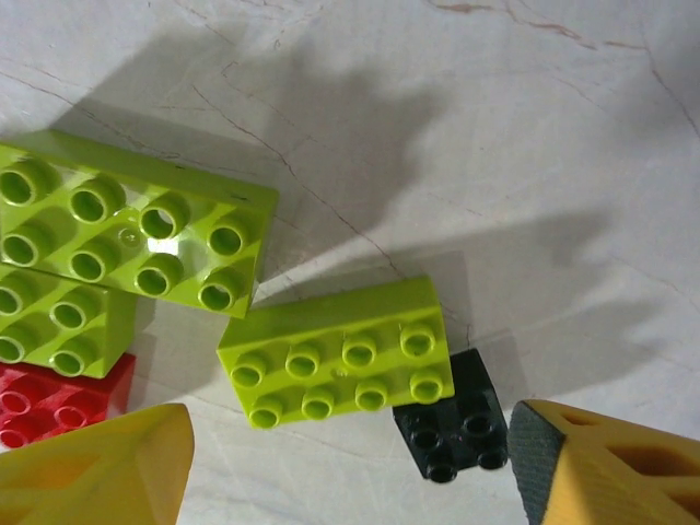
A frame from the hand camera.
Would rotating the camera to the left push the small black lego at (x=459, y=421) further from the centre of view? -> yes
If the arms must not cross, with one working from the image's left and the other from its right, which object goes to the right arm, the small black lego at (x=459, y=421) or the lime green lego at (x=334, y=366)? -> the small black lego
